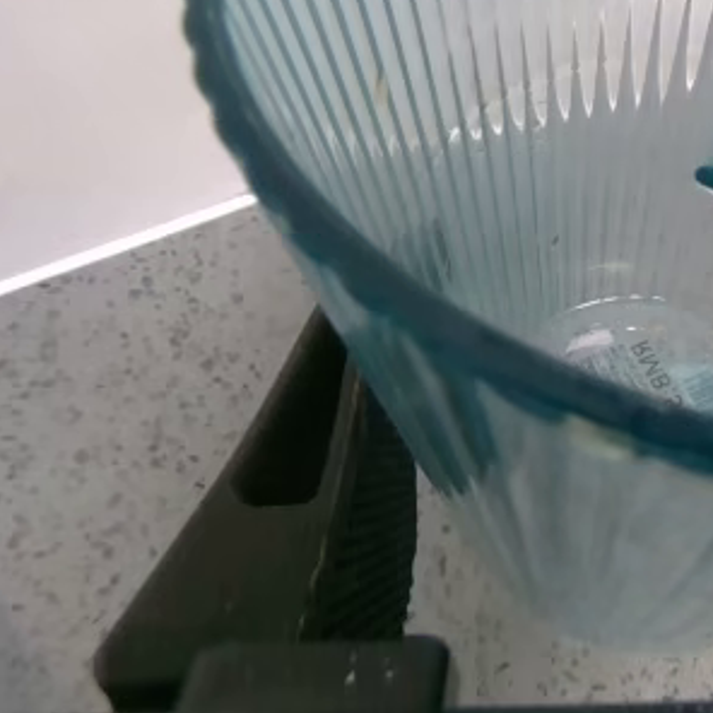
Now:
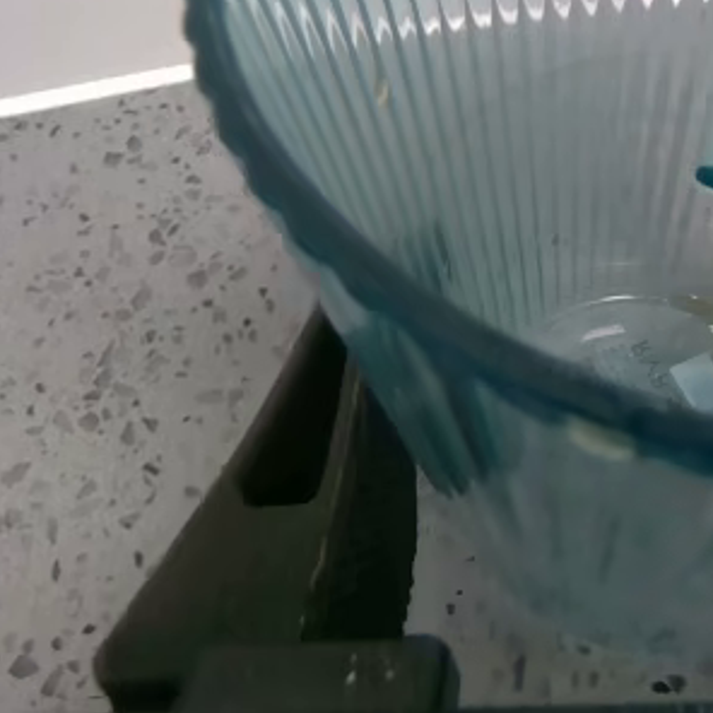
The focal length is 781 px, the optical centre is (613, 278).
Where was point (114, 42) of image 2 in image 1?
[125, 215]
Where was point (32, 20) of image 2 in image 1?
[72, 211]
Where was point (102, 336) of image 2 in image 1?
[152, 409]
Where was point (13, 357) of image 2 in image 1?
[97, 431]
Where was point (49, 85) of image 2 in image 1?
[82, 249]
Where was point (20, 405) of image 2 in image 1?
[108, 460]
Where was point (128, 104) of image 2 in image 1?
[138, 254]
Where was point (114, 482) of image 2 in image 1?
[178, 496]
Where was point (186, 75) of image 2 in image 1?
[174, 228]
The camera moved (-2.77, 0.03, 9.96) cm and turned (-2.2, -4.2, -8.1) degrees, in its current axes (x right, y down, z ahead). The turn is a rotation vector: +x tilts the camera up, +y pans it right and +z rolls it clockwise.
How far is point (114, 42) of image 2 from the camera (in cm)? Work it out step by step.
In image 1: (125, 215)
Lens distortion: small
With the camera's turn undone = (125, 215) rotated by (2.2, 4.2, 8.1) degrees = (214, 126)
Shift in x = 214 - 114 = 100 px
Pixels from centre = 214 - 613 = -399 px
Depth = (focal length * move right - pixels from centre * move ahead) / shift = (781 * (-2.77) - (-399) * 9.96) / 100 = (-2163.37 - (-3974.04)) / 100 = 1810.67 / 100 = 18.1 cm
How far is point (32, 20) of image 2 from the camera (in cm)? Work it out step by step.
In image 1: (72, 211)
Lens distortion: too large to triangulate
Depth: about 17.2 cm
